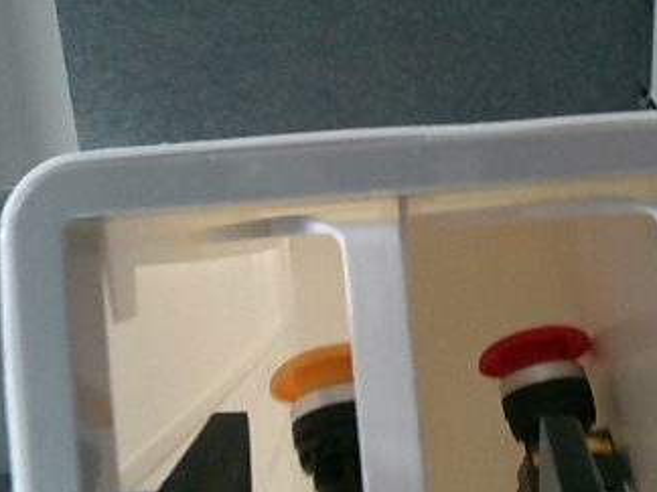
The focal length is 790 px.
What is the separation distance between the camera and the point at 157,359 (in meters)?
0.210

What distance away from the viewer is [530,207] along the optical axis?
0.547 ft

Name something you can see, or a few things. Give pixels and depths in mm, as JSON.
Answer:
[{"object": "orange-capped switch", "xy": [313, 381], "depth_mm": 231}]

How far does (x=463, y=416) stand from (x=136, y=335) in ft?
0.392

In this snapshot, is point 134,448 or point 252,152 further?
point 134,448

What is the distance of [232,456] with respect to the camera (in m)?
0.153

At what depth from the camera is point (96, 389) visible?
169 mm

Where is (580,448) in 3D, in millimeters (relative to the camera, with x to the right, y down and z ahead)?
(46, 37, 141)

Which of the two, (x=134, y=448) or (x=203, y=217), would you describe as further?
(x=134, y=448)

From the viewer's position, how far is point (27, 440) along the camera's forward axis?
0.530ft

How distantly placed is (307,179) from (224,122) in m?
2.518

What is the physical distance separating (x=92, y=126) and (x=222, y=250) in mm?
2563

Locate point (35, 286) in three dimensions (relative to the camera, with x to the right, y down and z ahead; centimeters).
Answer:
(-5.5, 0.7, 16.1)

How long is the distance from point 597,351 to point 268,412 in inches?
5.26

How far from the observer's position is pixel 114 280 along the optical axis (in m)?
0.181

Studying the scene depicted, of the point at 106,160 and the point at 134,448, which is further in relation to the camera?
the point at 134,448

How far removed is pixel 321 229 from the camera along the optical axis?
16.4 cm

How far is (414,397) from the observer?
15.7 centimetres
